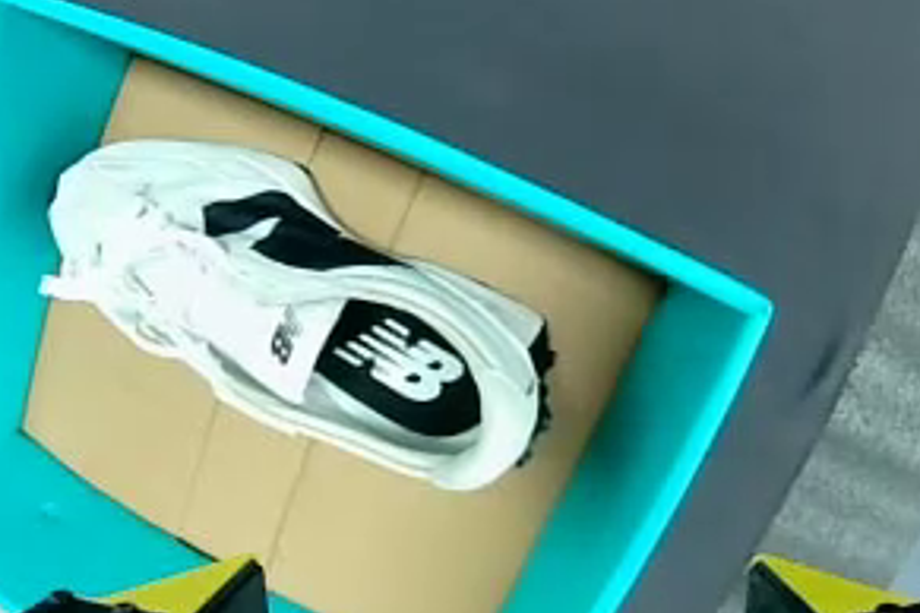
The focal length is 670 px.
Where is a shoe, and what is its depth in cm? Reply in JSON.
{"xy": [210, 251], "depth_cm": 26.7}
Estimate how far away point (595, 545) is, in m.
0.28
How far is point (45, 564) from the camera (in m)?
0.30
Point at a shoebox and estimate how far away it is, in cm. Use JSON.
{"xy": [61, 459], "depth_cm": 38.3}
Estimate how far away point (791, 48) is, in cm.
34.6
